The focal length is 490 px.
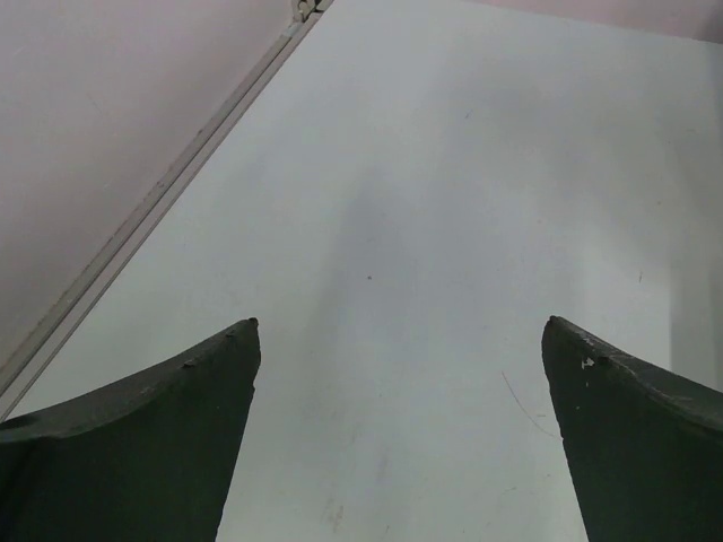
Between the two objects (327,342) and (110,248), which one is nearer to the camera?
(327,342)

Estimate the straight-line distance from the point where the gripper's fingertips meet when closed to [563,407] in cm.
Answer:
5.1

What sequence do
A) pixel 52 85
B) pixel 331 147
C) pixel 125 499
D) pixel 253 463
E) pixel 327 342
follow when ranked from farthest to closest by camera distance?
pixel 331 147
pixel 52 85
pixel 327 342
pixel 253 463
pixel 125 499

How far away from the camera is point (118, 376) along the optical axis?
0.856 feet

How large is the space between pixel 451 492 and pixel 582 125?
0.928ft

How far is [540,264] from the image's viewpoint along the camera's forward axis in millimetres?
284

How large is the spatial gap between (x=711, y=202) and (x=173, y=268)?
1.145 ft

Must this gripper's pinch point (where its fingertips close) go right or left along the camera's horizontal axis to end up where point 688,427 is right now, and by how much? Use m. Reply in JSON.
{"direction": "right", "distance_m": 0.038}

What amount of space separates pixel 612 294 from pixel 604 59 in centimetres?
24.8

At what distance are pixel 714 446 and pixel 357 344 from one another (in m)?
0.206

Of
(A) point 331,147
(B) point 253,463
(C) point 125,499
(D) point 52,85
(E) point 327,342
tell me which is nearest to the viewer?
(C) point 125,499

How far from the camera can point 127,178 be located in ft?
1.194

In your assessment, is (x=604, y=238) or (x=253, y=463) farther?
(x=604, y=238)

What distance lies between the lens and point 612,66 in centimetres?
39.7

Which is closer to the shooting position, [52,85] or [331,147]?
[52,85]

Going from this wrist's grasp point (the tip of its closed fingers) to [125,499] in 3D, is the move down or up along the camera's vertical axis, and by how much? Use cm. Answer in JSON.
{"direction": "down", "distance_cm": 1.8}

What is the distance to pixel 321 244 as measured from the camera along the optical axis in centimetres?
30.4

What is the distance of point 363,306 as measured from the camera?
0.276 metres

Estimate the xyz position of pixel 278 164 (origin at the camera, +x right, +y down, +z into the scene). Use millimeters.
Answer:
(-57, -75, 348)

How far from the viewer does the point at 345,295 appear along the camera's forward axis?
0.281 metres

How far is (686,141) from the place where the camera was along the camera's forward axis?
0.339 metres

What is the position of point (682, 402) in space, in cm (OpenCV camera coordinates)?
(5.5, 2.2, 7.7)

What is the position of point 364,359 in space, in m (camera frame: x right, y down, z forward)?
(0.002, 0.047, 0.257)

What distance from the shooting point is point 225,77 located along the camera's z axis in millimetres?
430

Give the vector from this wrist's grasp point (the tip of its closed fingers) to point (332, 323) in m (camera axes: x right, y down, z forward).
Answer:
(-0.027, 0.010, 0.122)

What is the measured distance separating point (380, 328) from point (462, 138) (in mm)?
168

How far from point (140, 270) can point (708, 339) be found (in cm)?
32.7
